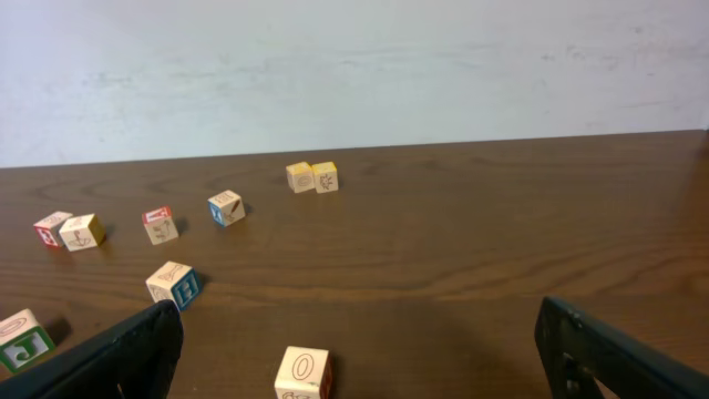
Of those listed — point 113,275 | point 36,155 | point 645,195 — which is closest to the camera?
point 113,275

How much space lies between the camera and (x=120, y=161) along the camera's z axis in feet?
2.061

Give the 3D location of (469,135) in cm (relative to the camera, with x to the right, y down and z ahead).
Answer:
(19.4, -10.2, 59.0)

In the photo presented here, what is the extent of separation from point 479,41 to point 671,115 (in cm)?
34.3

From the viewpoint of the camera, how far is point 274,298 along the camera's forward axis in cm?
32.9

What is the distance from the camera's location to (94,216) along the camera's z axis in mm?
423

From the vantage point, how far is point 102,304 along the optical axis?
13.26 inches

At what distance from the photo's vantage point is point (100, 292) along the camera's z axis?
352mm

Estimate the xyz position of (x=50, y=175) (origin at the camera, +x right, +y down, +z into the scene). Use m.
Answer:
(-0.505, -0.037, 0.598)

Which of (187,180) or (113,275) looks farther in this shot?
(187,180)

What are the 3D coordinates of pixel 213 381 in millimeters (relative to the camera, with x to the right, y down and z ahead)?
(-101, 135, 262)

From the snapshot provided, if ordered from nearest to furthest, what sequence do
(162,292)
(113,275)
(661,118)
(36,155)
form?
1. (162,292)
2. (113,275)
3. (661,118)
4. (36,155)

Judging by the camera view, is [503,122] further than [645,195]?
Yes

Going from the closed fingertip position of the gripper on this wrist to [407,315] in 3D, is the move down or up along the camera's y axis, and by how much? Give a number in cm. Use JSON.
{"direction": "down", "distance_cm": 6.4}

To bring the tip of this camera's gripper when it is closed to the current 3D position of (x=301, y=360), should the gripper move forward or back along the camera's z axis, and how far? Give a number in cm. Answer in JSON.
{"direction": "forward", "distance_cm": 14.7}

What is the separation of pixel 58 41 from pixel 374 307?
605 mm

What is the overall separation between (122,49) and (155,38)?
0.190ft

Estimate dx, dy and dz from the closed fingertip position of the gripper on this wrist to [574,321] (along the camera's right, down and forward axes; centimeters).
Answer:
(5.1, -0.7, -1.4)

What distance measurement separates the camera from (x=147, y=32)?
52.1 centimetres

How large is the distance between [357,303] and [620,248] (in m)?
0.267

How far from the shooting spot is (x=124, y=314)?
324mm

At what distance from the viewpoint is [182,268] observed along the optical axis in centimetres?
32.8

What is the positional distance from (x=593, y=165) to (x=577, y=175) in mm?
44

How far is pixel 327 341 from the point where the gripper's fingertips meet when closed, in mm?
207

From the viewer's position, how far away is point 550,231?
383 millimetres

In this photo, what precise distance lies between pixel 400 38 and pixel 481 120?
0.603 feet

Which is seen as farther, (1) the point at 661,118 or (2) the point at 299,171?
(1) the point at 661,118
